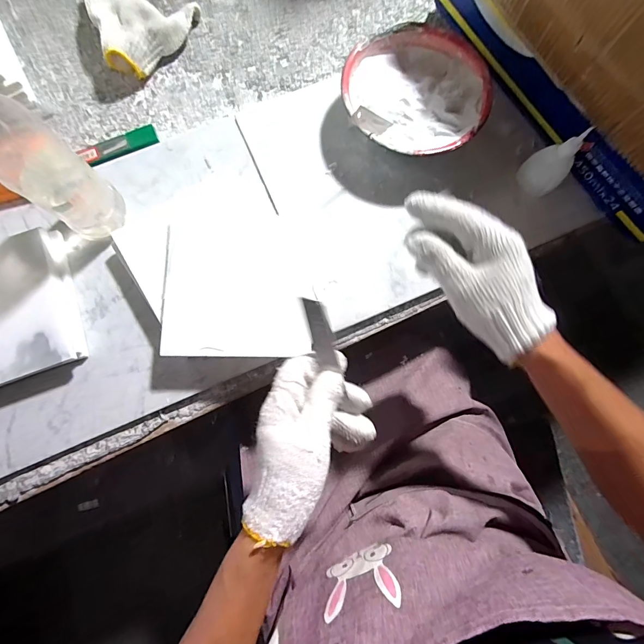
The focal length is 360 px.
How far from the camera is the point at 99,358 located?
0.397 metres

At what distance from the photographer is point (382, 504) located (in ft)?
1.179

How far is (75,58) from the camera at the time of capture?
46.6 cm

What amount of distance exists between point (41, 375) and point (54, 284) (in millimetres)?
101

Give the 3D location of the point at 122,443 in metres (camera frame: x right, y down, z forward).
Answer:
(-0.221, 0.134, 0.394)

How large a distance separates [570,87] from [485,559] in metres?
0.459

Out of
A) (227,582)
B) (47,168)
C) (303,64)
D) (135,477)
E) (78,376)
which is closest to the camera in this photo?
(227,582)

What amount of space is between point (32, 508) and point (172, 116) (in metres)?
1.344

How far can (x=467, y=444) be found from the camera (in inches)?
17.62

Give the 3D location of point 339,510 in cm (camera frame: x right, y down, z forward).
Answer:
(1.9, 20.9, 39.6)

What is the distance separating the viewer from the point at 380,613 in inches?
8.02

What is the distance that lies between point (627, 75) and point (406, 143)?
202 millimetres

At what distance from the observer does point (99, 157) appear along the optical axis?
433 mm

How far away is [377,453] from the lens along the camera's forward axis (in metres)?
0.422

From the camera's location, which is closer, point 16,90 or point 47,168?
point 47,168

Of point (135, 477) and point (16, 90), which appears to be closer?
point (16, 90)

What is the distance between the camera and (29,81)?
459mm

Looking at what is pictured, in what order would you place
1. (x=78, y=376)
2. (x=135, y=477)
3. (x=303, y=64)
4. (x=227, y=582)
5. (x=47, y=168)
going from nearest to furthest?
(x=227, y=582) → (x=47, y=168) → (x=78, y=376) → (x=303, y=64) → (x=135, y=477)

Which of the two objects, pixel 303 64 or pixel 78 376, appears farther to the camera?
pixel 303 64

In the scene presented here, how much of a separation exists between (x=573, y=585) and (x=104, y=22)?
0.669 m

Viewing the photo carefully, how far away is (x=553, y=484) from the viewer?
537 millimetres

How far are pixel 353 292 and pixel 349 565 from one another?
10.37 inches

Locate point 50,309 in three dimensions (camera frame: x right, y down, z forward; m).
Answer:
(-0.290, -0.013, 0.380)
